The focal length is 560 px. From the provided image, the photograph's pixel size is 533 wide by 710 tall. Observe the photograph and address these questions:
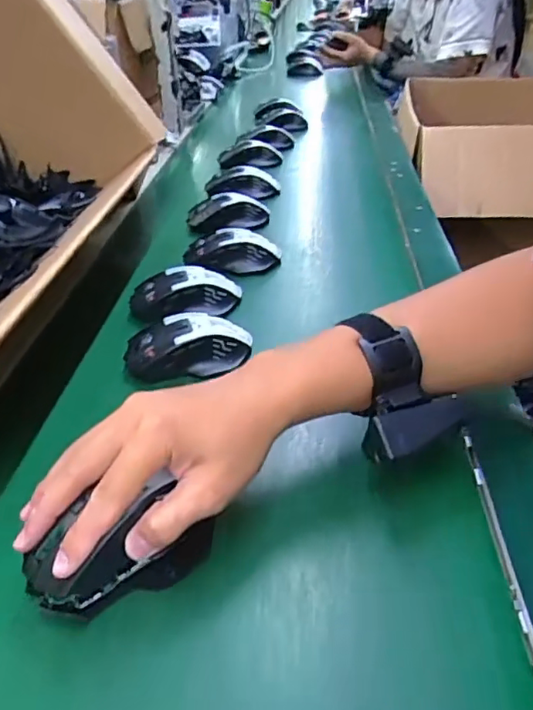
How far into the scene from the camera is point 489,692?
0.332 meters

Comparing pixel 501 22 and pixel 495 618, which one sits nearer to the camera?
pixel 495 618

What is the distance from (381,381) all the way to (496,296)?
4.26 inches

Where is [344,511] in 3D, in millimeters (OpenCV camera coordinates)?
(57, 115, 413)

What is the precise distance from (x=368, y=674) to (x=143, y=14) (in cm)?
115.8

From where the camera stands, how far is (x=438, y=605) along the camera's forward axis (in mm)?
369

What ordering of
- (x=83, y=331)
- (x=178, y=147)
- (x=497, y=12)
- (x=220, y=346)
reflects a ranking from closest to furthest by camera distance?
(x=220, y=346) < (x=83, y=331) < (x=178, y=147) < (x=497, y=12)

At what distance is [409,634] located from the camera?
361mm

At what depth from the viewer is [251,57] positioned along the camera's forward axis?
205.6 cm

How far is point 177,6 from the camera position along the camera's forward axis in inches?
73.31

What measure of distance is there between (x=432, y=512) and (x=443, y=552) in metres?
0.028

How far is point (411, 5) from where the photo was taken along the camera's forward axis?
1.604 metres

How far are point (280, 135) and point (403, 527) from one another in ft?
2.950

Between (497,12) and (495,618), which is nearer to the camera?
(495,618)

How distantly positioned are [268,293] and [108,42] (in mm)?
690

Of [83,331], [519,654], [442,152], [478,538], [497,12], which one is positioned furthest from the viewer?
[497,12]

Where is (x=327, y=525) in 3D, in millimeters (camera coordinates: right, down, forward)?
(44, 124, 406)

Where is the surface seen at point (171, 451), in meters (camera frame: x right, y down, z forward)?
(-0.053, 0.054, 0.309)

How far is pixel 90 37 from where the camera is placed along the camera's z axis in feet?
2.617

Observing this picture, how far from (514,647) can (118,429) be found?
0.276m

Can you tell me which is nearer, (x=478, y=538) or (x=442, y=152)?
(x=478, y=538)

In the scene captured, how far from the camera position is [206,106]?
1.422m

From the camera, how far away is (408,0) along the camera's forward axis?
1624 millimetres
